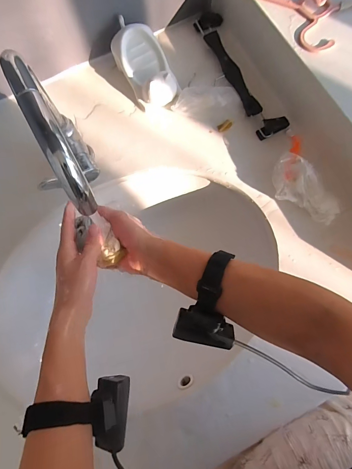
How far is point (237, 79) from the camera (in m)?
0.522
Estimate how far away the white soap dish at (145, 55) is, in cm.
51.9
